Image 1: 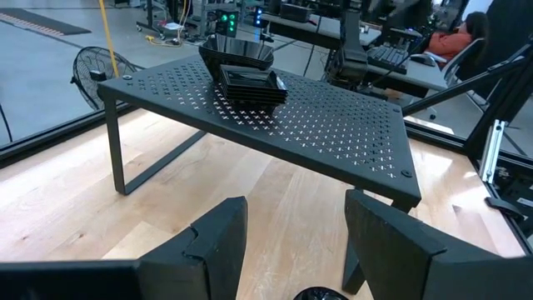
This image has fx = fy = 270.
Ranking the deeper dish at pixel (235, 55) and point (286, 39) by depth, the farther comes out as point (286, 39).
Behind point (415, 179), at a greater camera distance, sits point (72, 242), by 5.4 cm.
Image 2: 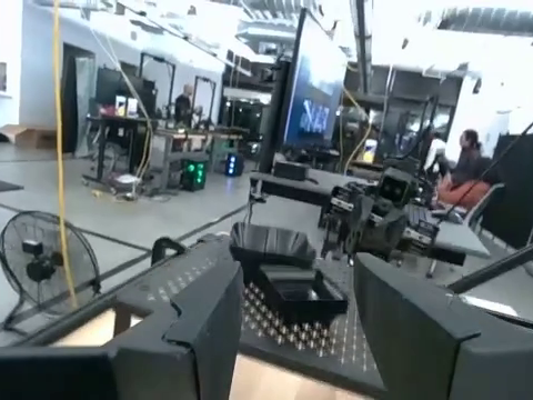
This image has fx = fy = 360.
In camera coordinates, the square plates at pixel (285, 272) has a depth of 32.8 cm.
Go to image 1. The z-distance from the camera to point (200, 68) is 37.5 cm.
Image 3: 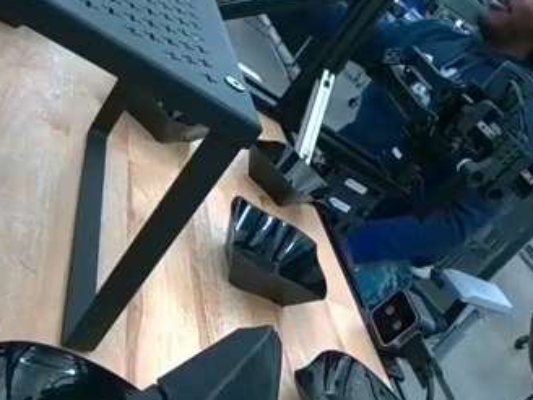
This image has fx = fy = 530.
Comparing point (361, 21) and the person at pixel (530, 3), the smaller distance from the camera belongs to point (361, 21).
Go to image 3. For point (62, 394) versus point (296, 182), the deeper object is point (296, 182).
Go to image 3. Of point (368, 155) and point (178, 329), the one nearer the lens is point (178, 329).
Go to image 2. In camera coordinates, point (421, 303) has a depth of 7.2 cm.
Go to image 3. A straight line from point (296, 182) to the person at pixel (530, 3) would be 64.1 cm long.
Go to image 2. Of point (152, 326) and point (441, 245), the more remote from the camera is point (441, 245).
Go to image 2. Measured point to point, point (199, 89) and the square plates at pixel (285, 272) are 550.6 cm apart.
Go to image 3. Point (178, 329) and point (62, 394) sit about 10.7 cm from each other.
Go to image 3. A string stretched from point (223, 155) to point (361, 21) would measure 61.2 cm.
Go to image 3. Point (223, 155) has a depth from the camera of 22.2 cm.
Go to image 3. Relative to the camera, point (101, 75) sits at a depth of 55.0 cm.
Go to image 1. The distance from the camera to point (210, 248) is 6.3 cm.
